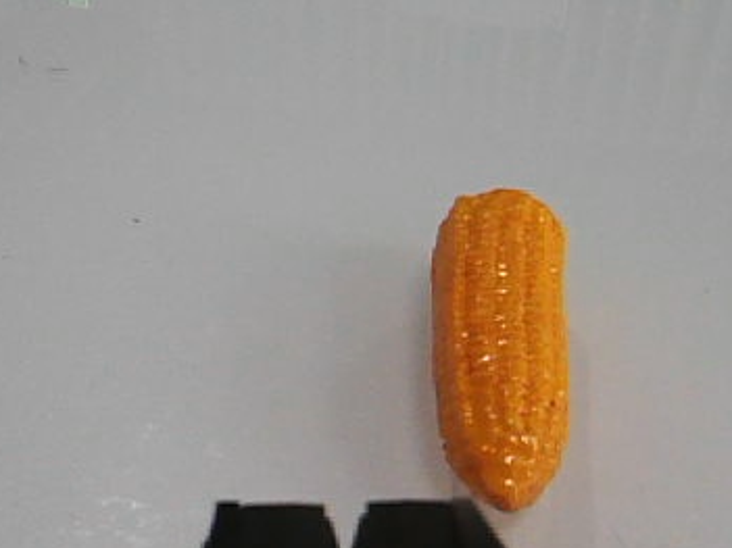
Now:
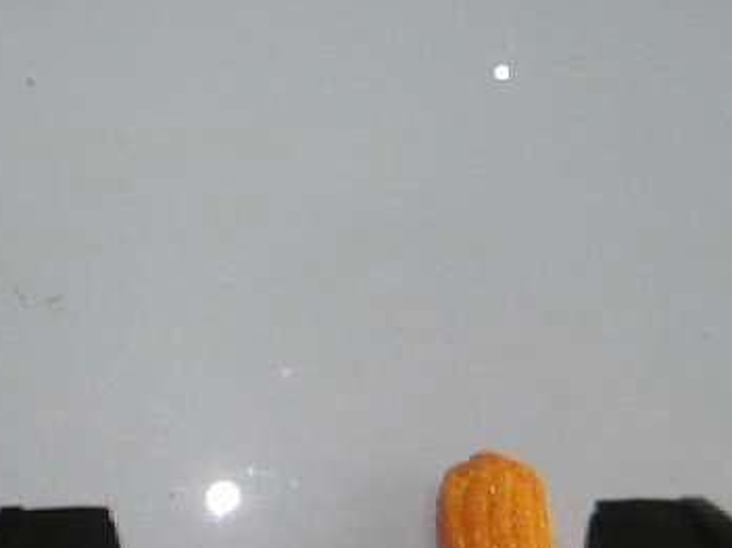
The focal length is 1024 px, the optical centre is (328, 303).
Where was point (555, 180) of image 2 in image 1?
[608, 67]
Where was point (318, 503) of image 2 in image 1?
[299, 248]
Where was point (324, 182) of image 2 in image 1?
[366, 35]
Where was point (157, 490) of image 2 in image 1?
[122, 213]
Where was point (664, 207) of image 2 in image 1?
[721, 101]
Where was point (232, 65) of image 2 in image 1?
out of view
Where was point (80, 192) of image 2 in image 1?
[111, 7]
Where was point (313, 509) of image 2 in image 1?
[293, 253]
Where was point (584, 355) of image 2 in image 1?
[620, 187]
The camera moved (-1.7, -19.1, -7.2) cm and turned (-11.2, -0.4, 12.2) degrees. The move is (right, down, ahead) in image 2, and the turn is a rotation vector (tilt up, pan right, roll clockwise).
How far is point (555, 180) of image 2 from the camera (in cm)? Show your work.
Match in image 1: (608, 67)
Lens distortion: small
With the camera's turn undone = (608, 67) rotated by (11.2, 0.4, -12.2) degrees = (554, -217)
Shift in y = -217 - 180 = -397 px
Pixels from centre = -217 - 303 = -520 px
Depth = (focal length * move down - pixels from centre * move ahead) / shift = (1024 * (-19.1) - (-520) * (-7.2)) / (-397) = (-19558.4 - 3744) / (-397) = -23302.4 / (-397) = 58.7 cm
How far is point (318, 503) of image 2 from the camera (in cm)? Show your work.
Match in image 1: (299, 248)
Lens distortion: small
With the camera's turn undone = (299, 248) rotated by (11.2, 0.4, -12.2) degrees = (272, 51)
Shift in y = 51 - 503 = -452 px
Pixels from centre = 51 - 303 = -252 px
Depth = (focal length * move down - pixels from centre * move ahead) / shift = (1024 * (-19.1) - (-252) * (-7.2)) / (-452) = (-19558.4 - 1814.4) / (-452) = -21372.8 / (-452) = 47.3 cm
